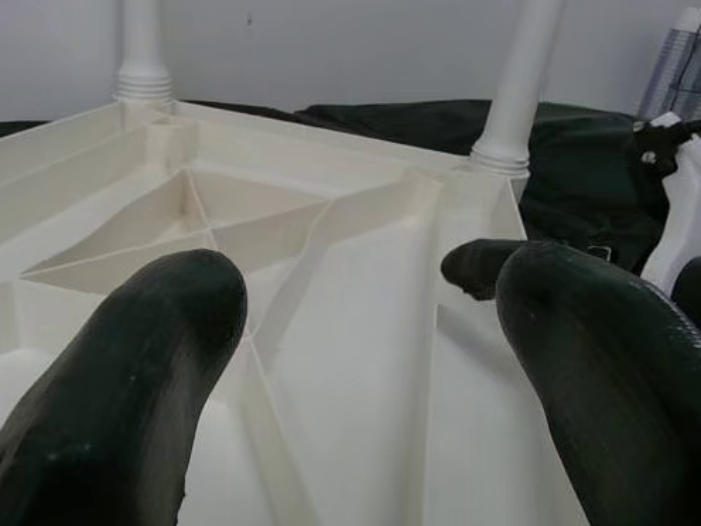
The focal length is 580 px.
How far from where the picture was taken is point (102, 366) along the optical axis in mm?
62

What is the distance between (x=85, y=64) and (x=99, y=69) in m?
0.014

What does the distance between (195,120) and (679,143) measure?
34.2 cm

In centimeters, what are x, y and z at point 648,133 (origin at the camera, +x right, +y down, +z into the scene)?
(12.3, -5.4, 24.0)

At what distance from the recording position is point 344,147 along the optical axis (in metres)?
0.431

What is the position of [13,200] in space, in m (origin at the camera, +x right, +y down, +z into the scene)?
(-0.194, -0.036, 0.318)

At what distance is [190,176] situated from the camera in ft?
1.225

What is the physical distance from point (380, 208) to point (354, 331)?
5.13 inches

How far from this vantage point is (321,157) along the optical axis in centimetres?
43.5

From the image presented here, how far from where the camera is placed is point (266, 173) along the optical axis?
44.7cm

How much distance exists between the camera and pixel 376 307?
0.296 meters

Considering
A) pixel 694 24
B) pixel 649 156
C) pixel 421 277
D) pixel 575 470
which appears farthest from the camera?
pixel 694 24

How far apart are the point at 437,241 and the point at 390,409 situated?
15.9cm

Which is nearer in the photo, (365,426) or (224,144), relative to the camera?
(365,426)

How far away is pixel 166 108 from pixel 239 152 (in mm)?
68

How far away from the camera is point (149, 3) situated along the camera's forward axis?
1.328ft

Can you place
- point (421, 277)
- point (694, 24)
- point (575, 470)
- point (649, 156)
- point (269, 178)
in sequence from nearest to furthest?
point (575, 470)
point (649, 156)
point (421, 277)
point (269, 178)
point (694, 24)

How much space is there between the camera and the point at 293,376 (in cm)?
23.7

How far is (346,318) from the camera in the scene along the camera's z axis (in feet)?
0.923

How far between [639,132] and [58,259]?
0.266m

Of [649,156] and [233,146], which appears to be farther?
[233,146]

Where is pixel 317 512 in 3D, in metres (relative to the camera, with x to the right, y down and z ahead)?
(-0.010, 0.076, 0.179)

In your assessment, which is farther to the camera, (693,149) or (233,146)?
(233,146)
